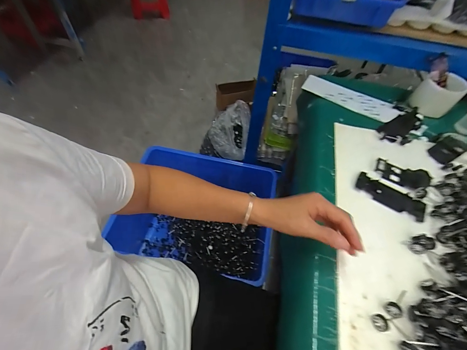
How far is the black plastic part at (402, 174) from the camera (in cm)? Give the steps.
Edges: (374, 167), (430, 183)
Physical size ~ 11.4 cm
Size in the image = sqrt((430 - 374)**2 + (183 - 167)**2) = 58 px
Focal length ~ 230 px
Distance from the camera = focal length * physical size / size in the image = 230 * 11.4 / 58 = 45.2 cm
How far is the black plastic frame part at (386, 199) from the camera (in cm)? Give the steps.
Edges: (356, 180), (424, 214)
Physical size ~ 14.1 cm
Size in the image = sqrt((424 - 356)**2 + (214 - 180)**2) = 76 px
Distance from the camera = focal length * physical size / size in the image = 230 * 14.1 / 76 = 42.7 cm
